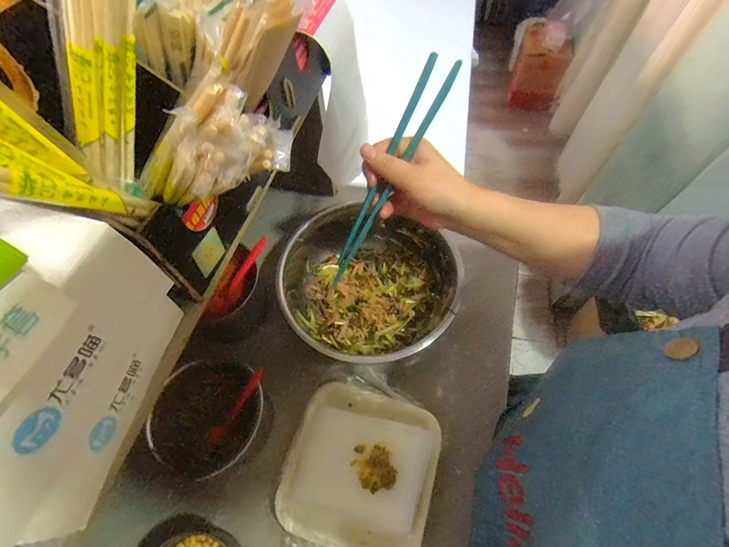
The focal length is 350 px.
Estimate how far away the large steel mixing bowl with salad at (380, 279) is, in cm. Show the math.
Endpoints: (276, 282), (460, 282)
Actual size ~ 24.7 cm
Apparent size = 460 - 276 = 184 px
Distance from the camera = focal length * actual size / apparent size = 350 * 24.7 / 184 = 47.0 cm
